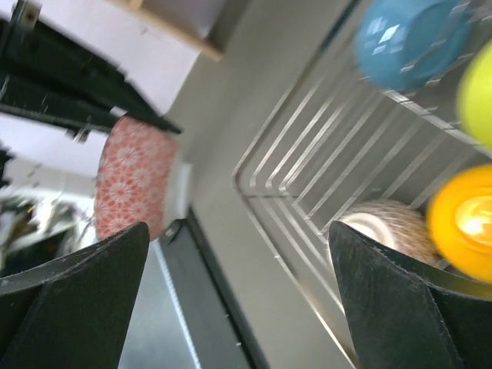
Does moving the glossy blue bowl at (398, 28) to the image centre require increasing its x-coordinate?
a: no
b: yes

a

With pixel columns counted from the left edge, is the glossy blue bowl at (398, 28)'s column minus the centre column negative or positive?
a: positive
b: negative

a

